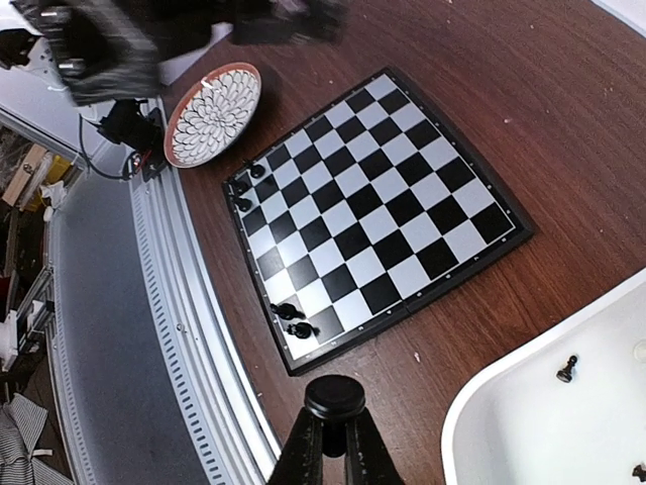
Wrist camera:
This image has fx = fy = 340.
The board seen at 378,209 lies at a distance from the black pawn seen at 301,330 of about 146 mm.
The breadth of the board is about 283 mm.
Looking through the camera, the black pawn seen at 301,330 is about 336 mm away.
